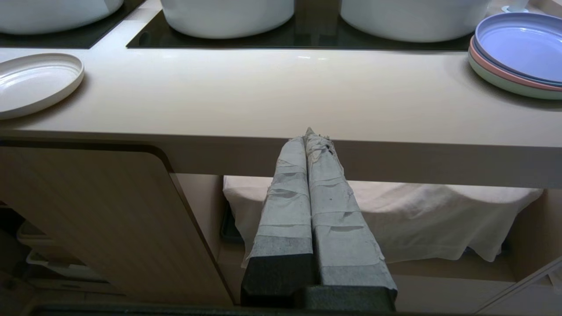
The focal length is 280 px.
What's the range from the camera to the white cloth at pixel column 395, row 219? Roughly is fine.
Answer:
26 inches
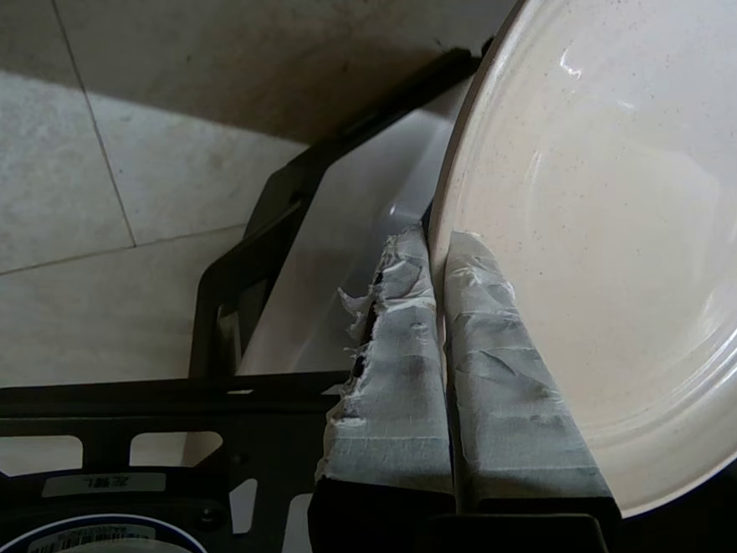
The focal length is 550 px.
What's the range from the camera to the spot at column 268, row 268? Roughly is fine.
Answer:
17 inches
